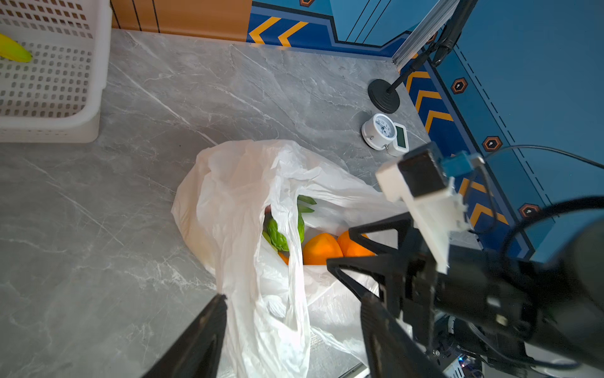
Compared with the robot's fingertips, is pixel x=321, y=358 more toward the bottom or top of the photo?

Bottom.

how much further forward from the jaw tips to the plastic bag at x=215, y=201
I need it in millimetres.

~151 millimetres.

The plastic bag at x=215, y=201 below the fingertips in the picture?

No.

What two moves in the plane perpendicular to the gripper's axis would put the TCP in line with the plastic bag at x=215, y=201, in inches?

Left: 3.5 inches / down: 1.5 inches.

